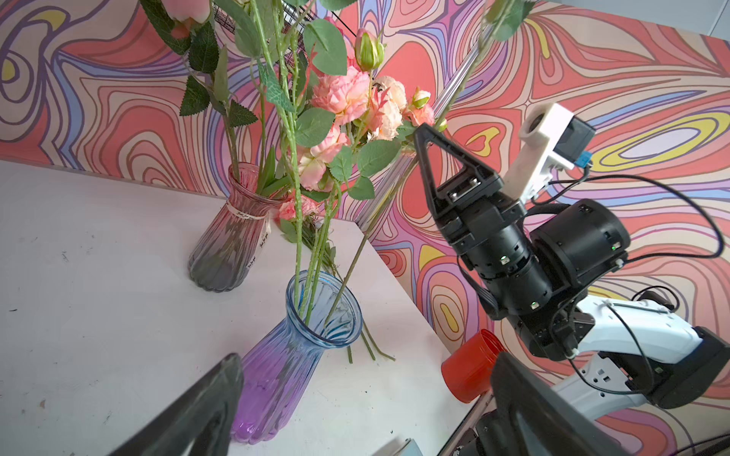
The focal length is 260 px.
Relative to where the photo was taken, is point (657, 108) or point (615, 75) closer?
point (657, 108)

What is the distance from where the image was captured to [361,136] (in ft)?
0.918

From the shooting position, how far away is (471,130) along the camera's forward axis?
881mm

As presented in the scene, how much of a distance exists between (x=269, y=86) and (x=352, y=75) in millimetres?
94

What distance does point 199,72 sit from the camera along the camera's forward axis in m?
0.274

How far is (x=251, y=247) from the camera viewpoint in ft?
1.488

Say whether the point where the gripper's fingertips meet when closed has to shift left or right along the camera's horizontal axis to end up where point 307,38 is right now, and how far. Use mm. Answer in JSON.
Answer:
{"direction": "left", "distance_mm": 47}

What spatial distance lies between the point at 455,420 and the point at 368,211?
73.4 centimetres

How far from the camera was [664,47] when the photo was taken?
1.975ft

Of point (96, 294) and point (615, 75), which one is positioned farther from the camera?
point (615, 75)

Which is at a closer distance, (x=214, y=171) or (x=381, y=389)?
(x=381, y=389)

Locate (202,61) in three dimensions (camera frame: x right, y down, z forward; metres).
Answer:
(-0.172, -0.157, 0.264)

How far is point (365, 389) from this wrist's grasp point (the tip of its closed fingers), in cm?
49.1

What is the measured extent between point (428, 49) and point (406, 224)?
0.555 meters

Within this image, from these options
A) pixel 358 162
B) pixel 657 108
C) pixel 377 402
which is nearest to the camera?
pixel 358 162

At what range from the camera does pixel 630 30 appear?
0.645m

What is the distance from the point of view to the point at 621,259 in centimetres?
25.5

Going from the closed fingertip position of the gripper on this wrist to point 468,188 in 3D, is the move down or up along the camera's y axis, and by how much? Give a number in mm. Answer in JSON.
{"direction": "up", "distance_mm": 82}

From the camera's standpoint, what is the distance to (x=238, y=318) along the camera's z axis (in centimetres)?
46.4

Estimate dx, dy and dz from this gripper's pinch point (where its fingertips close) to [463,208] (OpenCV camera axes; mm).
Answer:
(89, -65, 143)

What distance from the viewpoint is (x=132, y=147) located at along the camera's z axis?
0.544 metres

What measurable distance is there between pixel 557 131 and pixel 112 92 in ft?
2.342

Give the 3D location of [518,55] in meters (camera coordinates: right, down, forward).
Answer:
(0.480, -0.501, 0.811)

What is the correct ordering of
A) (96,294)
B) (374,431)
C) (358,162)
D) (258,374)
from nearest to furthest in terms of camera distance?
1. (358,162)
2. (258,374)
3. (96,294)
4. (374,431)

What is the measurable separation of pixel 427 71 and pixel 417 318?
2.495 ft

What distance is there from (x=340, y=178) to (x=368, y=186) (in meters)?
0.042

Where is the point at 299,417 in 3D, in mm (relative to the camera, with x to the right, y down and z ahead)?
(-108, 286, 403)
